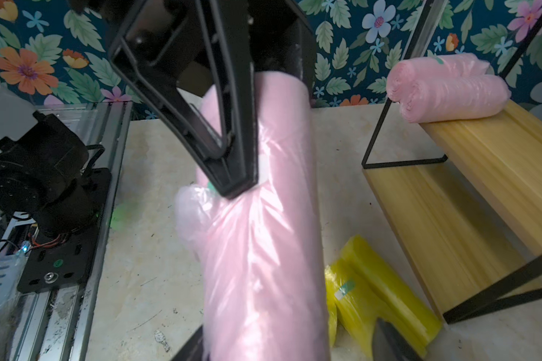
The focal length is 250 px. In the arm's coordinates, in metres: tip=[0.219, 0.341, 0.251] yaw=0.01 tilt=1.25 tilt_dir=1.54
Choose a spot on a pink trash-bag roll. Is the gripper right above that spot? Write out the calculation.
Pink trash-bag roll: at (253, 237)
Spot straight below the gripper: (290, 335)
Error right in the picture ≈ -0.017 m
Error up in the picture ≈ 0.016 m
Picture right, in the arm's axes = (cos(yaw), sin(yaw)) = (cos(0.01), sin(0.01)) = (1.000, 0.010)
Picture up, in the arm's axes = (-sin(yaw), cos(yaw)) = (-0.010, 1.000)
Move = error right * picture right + error up * picture up = -0.017 * (1.000, 0.010) + 0.016 * (-0.010, 1.000) = (-0.017, 0.016) m
Target = tip + move = (0.219, 0.341) + (-0.017, 0.016) = (0.202, 0.357) m
Distance to move = sqrt((-0.017)^2 + 0.016^2) = 0.023 m
Lined up (within 0.02 m)? 0.023 >= 0.02, so no
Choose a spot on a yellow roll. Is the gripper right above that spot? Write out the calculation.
Yellow roll: at (363, 257)
Spot straight below the gripper: (290, 335)
Error right in the picture ≈ 0.121 m
Error up in the picture ≈ 0.151 m
Picture right, in the arm's axes = (cos(yaw), sin(yaw)) = (cos(0.01), sin(0.01)) = (1.000, 0.010)
Picture up, in the arm's axes = (-sin(yaw), cos(yaw)) = (-0.010, 1.000)
Move = error right * picture right + error up * picture up = 0.121 * (1.000, 0.010) + 0.151 * (-0.010, 1.000) = (0.119, 0.152) m
Target = tip + move = (0.219, 0.341) + (0.119, 0.152) = (0.338, 0.493) m
Distance to move = sqrt(0.119^2 + 0.152^2) = 0.193 m
Lined up (within 0.02 m)? 0.193 >= 0.02, so no
